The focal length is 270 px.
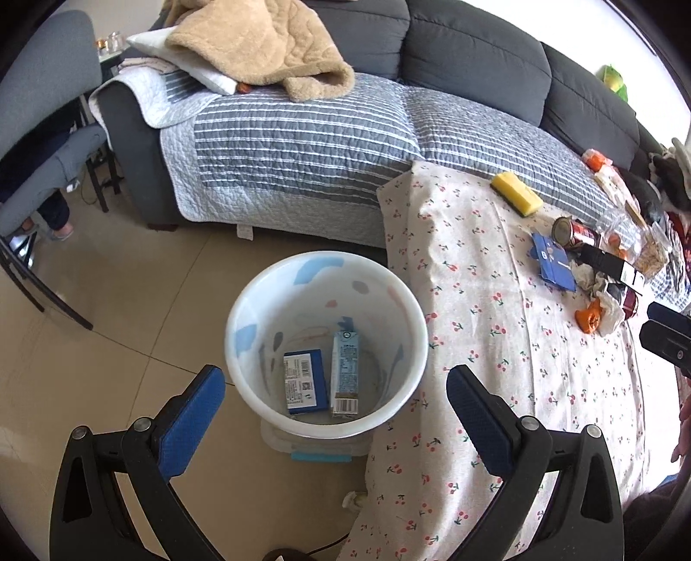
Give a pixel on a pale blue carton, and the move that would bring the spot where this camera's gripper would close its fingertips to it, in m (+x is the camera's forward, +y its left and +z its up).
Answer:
[345,370], offset (0.200, -0.010, -0.067)

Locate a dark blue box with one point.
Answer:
[302,380]

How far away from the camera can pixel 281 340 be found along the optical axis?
1.164 feet

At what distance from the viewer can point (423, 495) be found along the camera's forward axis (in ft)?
0.503

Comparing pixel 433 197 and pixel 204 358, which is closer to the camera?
pixel 433 197

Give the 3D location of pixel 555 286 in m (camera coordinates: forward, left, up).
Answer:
(0.255, -0.278, 0.007)

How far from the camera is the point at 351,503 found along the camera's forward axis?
34.1 cm

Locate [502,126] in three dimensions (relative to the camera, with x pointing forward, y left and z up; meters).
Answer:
(0.508, -0.441, 0.445)

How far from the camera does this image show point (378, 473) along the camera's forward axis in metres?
0.241

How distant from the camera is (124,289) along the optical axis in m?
0.566

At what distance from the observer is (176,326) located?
53.0 cm

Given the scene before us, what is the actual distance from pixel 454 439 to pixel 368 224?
0.446 meters

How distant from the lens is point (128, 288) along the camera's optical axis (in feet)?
1.868

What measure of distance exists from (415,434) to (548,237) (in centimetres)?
37.0

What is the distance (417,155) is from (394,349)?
1.072 ft

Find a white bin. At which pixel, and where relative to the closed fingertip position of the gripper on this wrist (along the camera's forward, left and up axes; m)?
[242, 311], offset (0.109, 0.090, 0.016)

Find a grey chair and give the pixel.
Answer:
(39, 86)

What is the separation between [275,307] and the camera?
0.295m

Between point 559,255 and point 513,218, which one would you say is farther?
point 513,218

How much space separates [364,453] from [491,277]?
283mm
